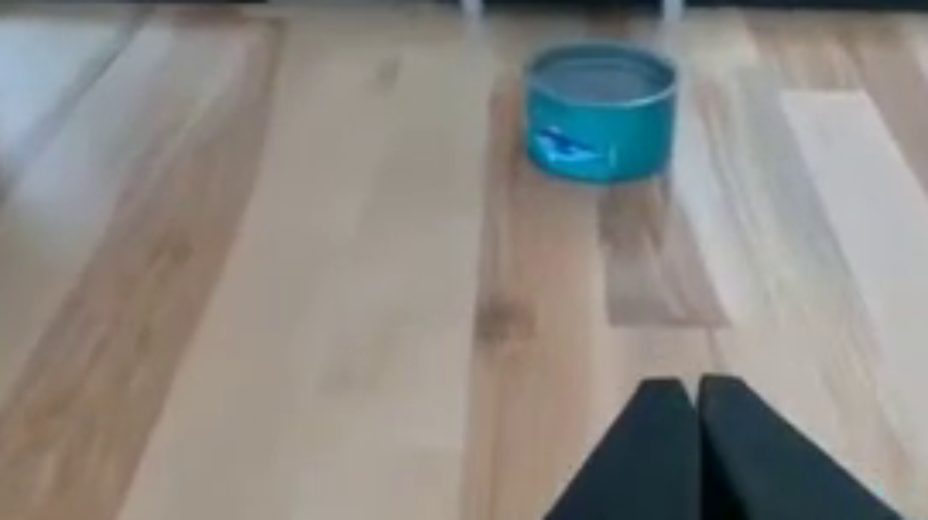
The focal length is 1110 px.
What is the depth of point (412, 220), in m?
0.421
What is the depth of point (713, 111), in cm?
51.1
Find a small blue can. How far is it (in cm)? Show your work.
Pixel: (597, 83)
Opposite edges: (525, 112), (672, 112)
Apparent size = 672 − 525 = 147 px
True size ≈ 6.0 cm
Distance from the camera = focal length × true size / apparent size = 1110 × 6.0 / 147 = 45.3 cm
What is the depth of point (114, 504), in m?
0.293
